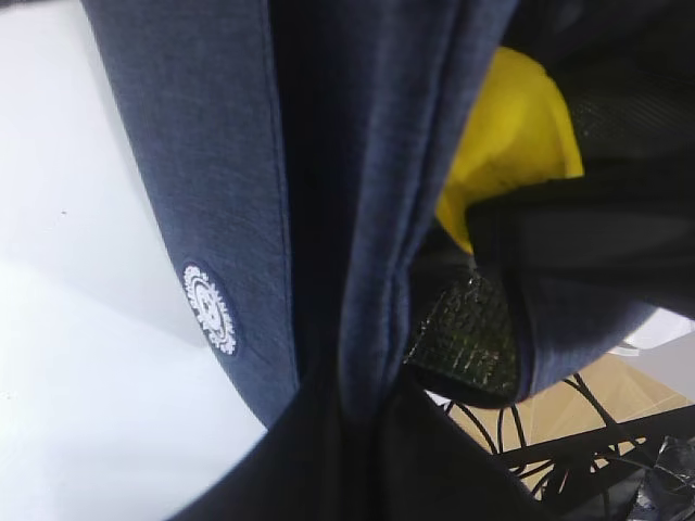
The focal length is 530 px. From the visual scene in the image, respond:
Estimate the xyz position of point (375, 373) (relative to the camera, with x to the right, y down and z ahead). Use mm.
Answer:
(5, 22, 90)

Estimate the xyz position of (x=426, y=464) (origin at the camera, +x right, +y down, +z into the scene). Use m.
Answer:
(0.011, 0.030, 0.073)

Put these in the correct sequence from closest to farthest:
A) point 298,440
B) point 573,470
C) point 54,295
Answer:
point 298,440, point 54,295, point 573,470

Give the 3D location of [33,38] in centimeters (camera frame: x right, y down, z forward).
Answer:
(-11.7, -7.6, 20.1)

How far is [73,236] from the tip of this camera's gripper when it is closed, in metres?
0.165

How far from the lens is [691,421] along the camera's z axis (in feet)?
1.636

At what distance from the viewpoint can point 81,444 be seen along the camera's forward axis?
25.7 centimetres

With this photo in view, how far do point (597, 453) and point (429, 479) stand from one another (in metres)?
0.528

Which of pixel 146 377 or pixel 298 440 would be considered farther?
pixel 146 377

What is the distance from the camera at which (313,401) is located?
0.297 feet

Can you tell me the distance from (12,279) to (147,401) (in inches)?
3.39

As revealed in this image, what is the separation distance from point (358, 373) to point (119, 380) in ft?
0.669

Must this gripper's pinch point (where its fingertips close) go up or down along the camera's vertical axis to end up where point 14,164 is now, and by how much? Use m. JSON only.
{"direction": "up", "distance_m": 0.066}

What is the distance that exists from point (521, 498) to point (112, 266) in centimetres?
21.5

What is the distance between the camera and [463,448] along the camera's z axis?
0.255 ft

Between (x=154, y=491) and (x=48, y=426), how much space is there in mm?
69

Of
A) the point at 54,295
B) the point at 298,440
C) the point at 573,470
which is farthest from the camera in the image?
the point at 573,470

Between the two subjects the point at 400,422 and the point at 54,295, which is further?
the point at 54,295

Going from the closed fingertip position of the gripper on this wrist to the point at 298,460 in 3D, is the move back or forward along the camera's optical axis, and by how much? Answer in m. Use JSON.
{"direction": "back", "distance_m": 0.046}

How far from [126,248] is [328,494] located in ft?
0.655

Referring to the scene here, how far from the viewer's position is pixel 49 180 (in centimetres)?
21.7

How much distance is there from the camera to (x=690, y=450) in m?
0.494

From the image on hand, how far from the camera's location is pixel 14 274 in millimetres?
222

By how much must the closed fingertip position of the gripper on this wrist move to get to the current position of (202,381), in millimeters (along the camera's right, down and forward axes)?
(-78, 36, 157)

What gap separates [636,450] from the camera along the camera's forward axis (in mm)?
504

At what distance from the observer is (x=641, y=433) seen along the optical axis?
19.98 inches

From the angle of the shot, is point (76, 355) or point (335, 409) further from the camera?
point (76, 355)
